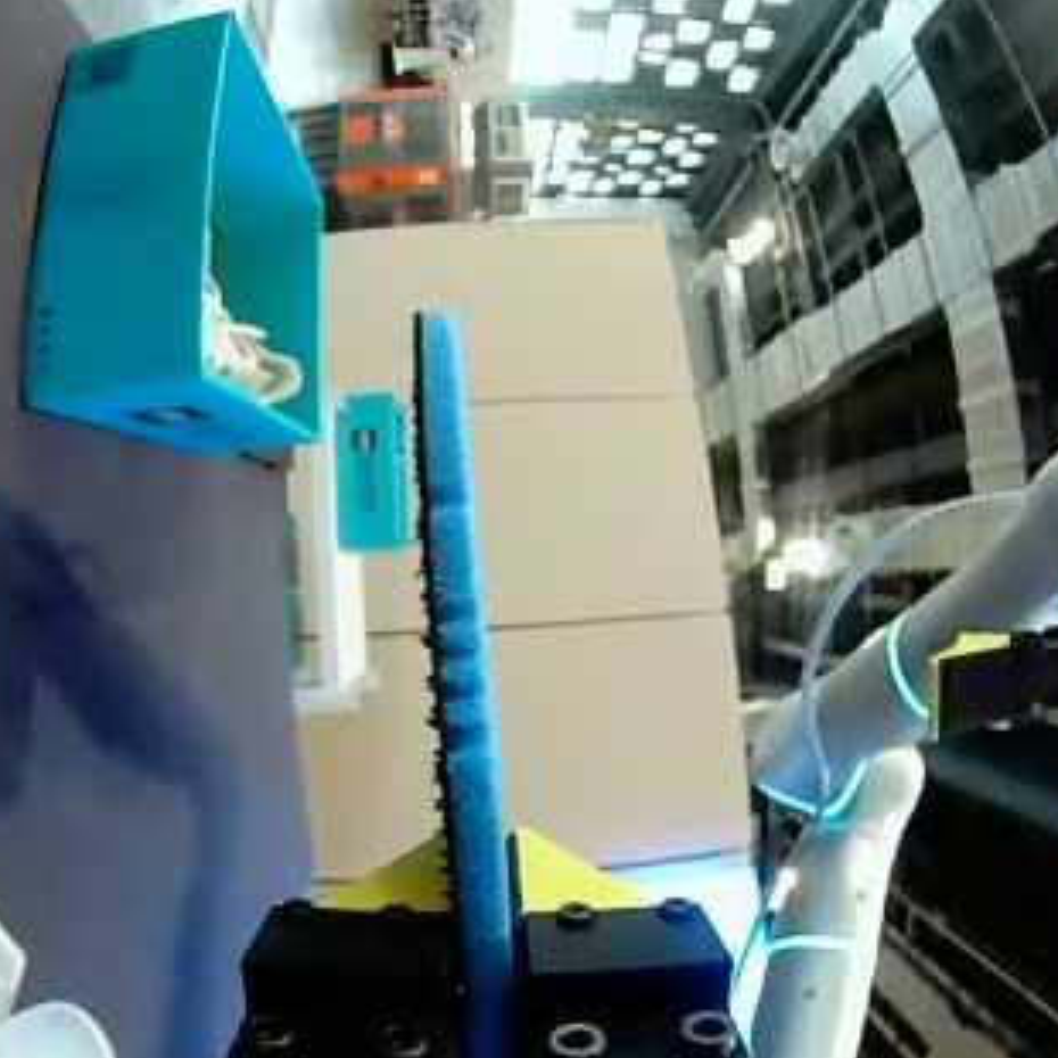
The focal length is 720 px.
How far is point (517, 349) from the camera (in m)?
2.557
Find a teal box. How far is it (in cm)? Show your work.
Location: (370, 421)
Edge pixels: (370, 393), (375, 550)
Size in pixels = sqrt((375 - 370)^2 + (550 - 393)^2) = 157 px
Actual size ≈ 40.6 cm
Depth = focal length * actual size / size in pixels = 720 * 40.6 / 157 = 186.2 cm
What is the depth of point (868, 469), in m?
5.927
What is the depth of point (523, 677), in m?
2.322
